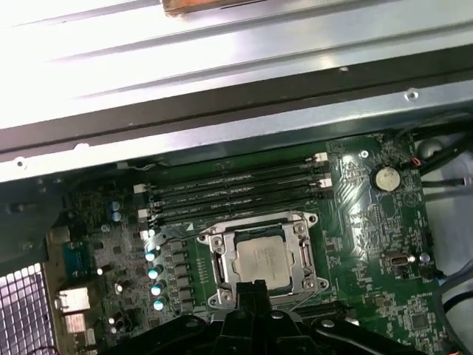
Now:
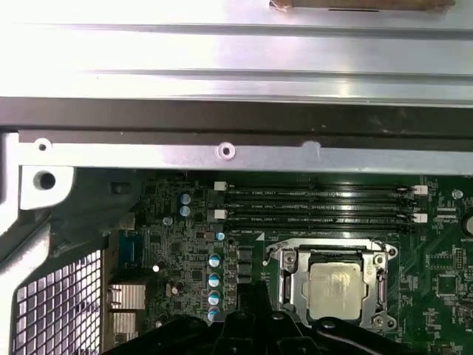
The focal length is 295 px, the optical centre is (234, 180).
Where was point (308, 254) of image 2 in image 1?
[232, 234]
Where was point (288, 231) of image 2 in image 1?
[213, 217]
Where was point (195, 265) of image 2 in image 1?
[137, 262]
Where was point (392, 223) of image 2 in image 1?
[307, 192]
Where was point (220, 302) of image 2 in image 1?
[165, 292]
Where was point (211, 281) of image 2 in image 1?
[150, 274]
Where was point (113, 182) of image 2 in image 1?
[12, 203]
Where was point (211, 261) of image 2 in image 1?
[147, 256]
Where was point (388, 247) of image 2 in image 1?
[307, 215]
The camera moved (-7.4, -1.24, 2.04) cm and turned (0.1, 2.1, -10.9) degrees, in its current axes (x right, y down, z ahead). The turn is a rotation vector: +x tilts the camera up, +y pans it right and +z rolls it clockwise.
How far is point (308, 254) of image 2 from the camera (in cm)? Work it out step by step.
Match in image 1: (232, 234)
Lens distortion: small
Corrected for the turn = (232, 234) rotated by (-0.1, -2.1, 10.9) degrees = (211, 232)
Shift in x = 211 − 308 = -97 px
Pixels from centre = 211 − 234 = -23 px
Depth = (focal length × move right − pixels from centre × move ahead) / shift = (295 × (-7.4) − (-23) × 2.04) / (-97) = (-2183 − (-46.92)) / (-97) = -2136.08 / (-97) = 22.0 cm
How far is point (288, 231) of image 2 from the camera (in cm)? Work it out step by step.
Match in image 1: (213, 217)
Lens distortion: small
Corrected for the turn = (213, 217) rotated by (-0.1, -2.1, 10.9) degrees = (195, 212)
Shift in x = 195 − 288 = -93 px
Pixels from centre = 195 − 234 = -39 px
Depth = (focal length × move right − pixels from centre × move ahead) / shift = (295 × (-7.4) − (-39) × 2.04) / (-93) = (-2183 − (-79.56)) / (-93) = -2103.44 / (-93) = 22.6 cm
